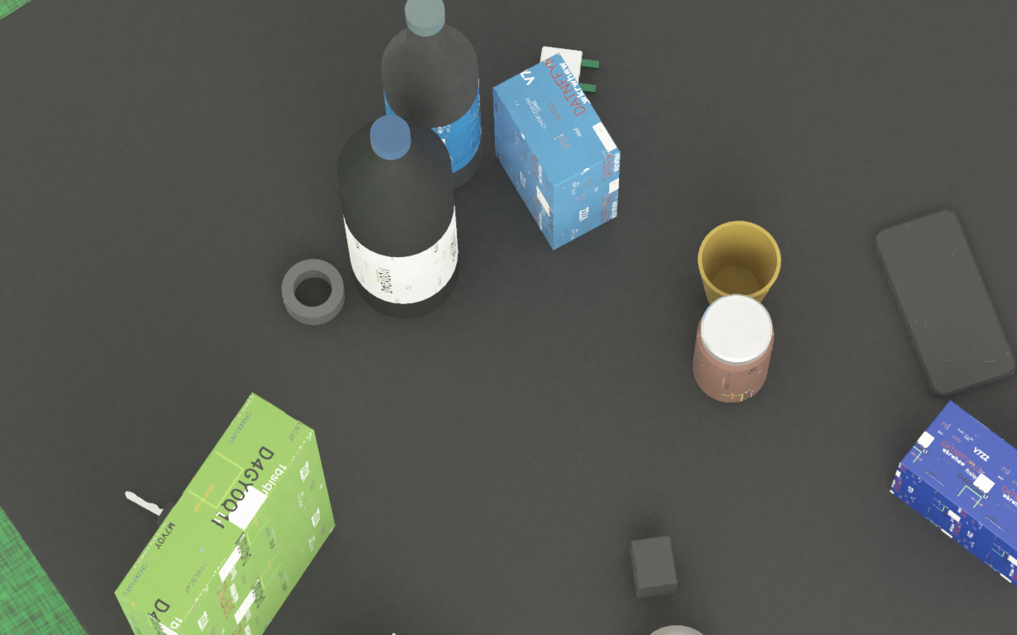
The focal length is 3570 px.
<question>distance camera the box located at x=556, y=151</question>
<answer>The box located at x=556, y=151 lies at roughly 2.82 m from the camera.</answer>
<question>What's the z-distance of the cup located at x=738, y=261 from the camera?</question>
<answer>The scene depth at the cup located at x=738, y=261 is 2.94 m.</answer>
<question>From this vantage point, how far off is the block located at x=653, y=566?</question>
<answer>The distance from the camera to the block located at x=653, y=566 is 2.83 m.</answer>
